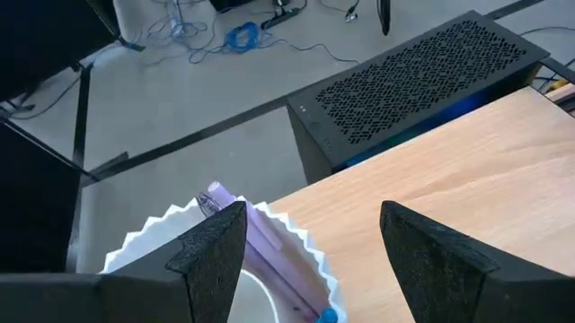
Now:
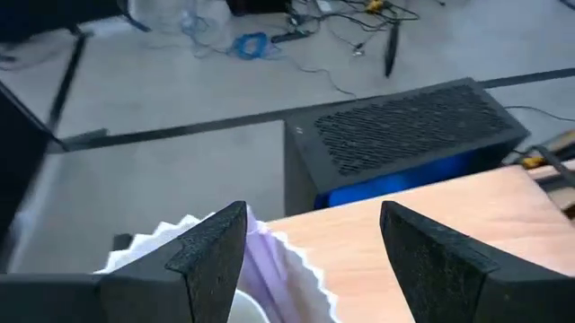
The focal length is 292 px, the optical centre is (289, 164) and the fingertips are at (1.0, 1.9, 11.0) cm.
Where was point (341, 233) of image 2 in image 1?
[348, 197]
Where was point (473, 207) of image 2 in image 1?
[483, 141]
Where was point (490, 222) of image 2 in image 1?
[503, 152]
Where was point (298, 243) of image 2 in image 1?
[306, 215]
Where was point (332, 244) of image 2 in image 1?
[341, 209]
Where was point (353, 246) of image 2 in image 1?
[363, 207]
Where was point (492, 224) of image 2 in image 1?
[505, 154]
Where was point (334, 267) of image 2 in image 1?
[343, 233]
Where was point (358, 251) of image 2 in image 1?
[369, 210]
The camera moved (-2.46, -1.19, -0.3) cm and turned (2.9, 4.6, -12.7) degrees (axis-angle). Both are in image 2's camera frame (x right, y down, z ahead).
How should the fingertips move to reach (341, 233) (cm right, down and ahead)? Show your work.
Same point in image 1: (348, 197)
Lens distortion: small
Corrected for the turn = (348, 197) rotated by (-2.9, -4.6, 12.7) degrees = (314, 221)
Disparity in x = 314 − 341 = -27 px
Pixels from centre = 314 − 289 = 25 px
Depth = (focal length × move right − pixels from centre × move ahead) / disparity = (292 × (-2.46) − 25 × (-0.3)) / (-27) = (-718.32 − (-7.5)) / (-27) = -710.82 / (-27) = 26.3 cm
Right of the camera = (x − centre x) × depth / focal length = (341 − 289) × 26.3 / 292 = 4.7 cm
Down from the camera = (y − centre y) × depth / focal length = (233 − 164) × 26.3 / 292 = 6.2 cm
From the fingertips = (right, down, depth) − fingertips = (4.7, 6.2, 26.3) − (1.0, 1.9, 11.0) = (3.7, 4.3, 15.3) cm
Between the fingers? no
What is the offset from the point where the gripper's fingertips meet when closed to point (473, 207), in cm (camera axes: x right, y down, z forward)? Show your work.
Same point in image 1: (483, 141)
Lens distortion: small
Corrected for the turn = (483, 141) rotated by (-2.9, -4.6, 12.7) degrees = (450, 195)
Disparity in x = 450 − 473 = -23 px
Pixels from centre = 450 − 289 = 161 px
Depth = (focal length × move right − pixels from centre × move ahead) / disparity = (292 × (-2.46) − 161 × (-0.3)) / (-23) = (-718.32 − (-48.3)) / (-23) = -670.02 / (-23) = 29.1 cm
Right of the camera ≈ 18.6 cm
Down from the camera ≈ 4.4 cm
From the fingertips = (right, down, depth) − fingertips = (18.6, 4.4, 29.1) − (1.0, 1.9, 11.0) = (17.6, 2.5, 18.1) cm
Between the fingers? no
